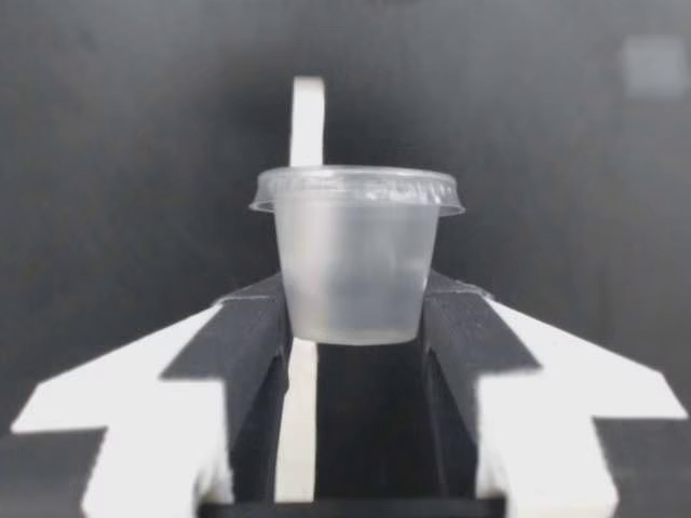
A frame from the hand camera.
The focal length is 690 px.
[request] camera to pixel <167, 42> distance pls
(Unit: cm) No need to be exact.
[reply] 20 centimetres
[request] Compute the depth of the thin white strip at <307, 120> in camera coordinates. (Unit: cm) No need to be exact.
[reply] 20 centimetres
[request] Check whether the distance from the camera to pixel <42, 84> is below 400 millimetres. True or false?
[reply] True
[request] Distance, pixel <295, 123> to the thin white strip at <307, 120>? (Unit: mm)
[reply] 4 millimetres
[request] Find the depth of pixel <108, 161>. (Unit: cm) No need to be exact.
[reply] 19 centimetres
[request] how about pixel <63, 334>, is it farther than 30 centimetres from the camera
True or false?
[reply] False
